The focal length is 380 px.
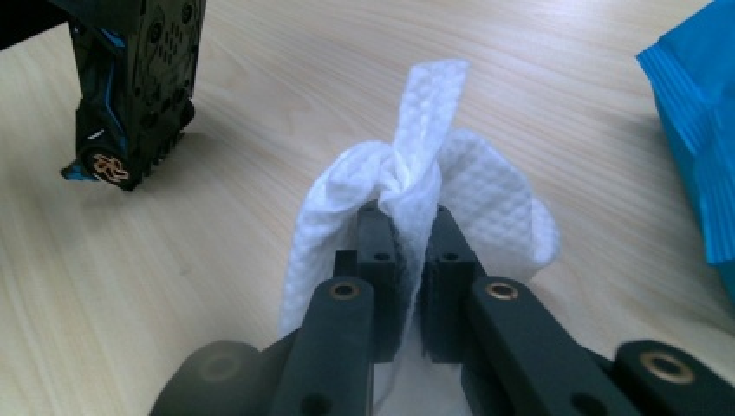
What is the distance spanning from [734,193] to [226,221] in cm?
19.2

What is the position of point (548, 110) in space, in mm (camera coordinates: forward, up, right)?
(196, 51, 95)

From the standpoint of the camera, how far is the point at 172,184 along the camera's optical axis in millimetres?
209

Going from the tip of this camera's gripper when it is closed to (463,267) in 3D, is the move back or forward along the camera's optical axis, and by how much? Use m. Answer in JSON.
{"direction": "back", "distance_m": 0.039}

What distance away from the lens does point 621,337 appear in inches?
4.86

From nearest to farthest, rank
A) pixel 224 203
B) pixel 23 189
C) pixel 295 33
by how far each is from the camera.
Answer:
1. pixel 224 203
2. pixel 23 189
3. pixel 295 33

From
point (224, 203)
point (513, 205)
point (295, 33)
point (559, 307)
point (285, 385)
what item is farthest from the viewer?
point (295, 33)

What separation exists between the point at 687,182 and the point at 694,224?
0.016 metres

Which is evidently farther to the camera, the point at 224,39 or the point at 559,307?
the point at 224,39

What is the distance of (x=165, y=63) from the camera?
0.177 metres

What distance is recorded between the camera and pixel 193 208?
0.637ft

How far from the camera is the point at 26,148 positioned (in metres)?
0.260

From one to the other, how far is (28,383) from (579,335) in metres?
0.209

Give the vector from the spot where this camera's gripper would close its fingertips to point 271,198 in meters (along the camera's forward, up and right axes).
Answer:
(0.077, 0.011, -0.057)

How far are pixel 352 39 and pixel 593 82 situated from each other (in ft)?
0.536

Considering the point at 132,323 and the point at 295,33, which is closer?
the point at 132,323

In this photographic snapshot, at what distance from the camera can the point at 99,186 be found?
8.66 inches

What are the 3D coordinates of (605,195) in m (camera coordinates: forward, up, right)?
(0.158, 0.005, 0.101)

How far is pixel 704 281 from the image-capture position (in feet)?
0.426

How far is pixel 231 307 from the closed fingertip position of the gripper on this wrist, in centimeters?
8.5

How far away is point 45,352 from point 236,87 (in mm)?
185

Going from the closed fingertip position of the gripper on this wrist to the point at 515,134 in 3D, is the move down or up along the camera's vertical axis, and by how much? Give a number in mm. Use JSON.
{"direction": "up", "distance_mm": 43}

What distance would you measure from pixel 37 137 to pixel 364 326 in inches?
12.64

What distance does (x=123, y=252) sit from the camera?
0.602 feet

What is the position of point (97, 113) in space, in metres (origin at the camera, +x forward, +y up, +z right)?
(0.163, 0.041, -0.117)

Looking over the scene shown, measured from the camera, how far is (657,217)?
0.148 metres

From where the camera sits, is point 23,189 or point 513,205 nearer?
point 513,205
